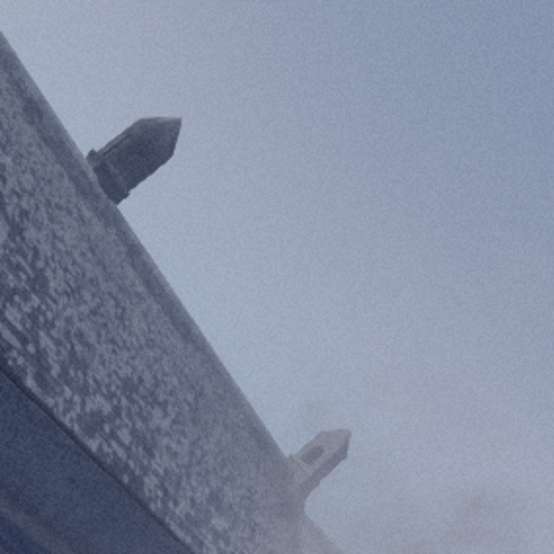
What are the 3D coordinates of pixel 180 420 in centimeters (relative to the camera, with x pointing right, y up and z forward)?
(-414, -592, 2544)

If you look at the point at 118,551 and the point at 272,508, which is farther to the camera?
the point at 272,508

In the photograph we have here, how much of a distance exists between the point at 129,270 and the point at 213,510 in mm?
10984

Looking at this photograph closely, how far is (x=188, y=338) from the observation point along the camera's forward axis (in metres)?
28.0

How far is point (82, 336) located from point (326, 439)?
22.2 m

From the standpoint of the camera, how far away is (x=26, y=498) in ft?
60.8

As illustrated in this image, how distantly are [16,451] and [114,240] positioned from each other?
9080 mm

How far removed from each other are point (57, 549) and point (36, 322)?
7.62 m

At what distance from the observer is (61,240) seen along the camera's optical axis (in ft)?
65.4

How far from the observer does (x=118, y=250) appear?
23687 millimetres

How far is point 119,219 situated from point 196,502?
11.9 m

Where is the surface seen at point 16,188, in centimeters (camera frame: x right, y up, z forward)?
(-810, 275, 1808)

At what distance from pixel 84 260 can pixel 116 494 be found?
26.9 feet

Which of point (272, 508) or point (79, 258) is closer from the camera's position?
point (79, 258)

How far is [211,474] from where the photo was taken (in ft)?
89.1

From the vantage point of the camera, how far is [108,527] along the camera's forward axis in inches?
836

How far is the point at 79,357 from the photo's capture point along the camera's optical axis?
64.1 ft

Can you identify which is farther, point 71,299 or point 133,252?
point 133,252

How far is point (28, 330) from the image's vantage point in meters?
17.3

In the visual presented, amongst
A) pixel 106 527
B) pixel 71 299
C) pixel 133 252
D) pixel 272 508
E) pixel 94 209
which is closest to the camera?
pixel 71 299

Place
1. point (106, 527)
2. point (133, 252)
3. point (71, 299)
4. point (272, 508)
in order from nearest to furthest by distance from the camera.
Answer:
point (71, 299)
point (106, 527)
point (133, 252)
point (272, 508)

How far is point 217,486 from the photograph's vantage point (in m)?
27.5

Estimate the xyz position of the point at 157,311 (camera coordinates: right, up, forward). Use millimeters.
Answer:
(-5174, -1445, 25694)
